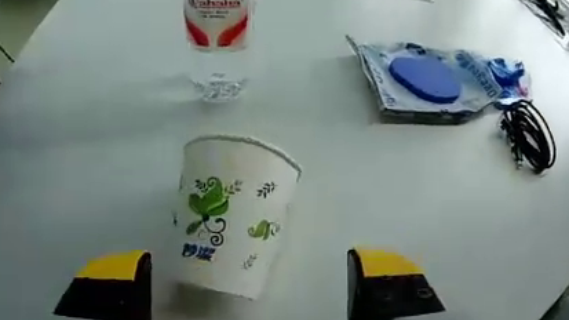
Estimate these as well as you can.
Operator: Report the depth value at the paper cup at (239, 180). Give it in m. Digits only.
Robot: 0.147
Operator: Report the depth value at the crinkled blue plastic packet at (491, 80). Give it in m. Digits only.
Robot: 0.286
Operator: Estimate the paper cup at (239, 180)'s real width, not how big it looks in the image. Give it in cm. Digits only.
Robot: 5.9
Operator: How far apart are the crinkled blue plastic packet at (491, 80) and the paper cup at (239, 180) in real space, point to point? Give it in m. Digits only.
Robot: 0.367
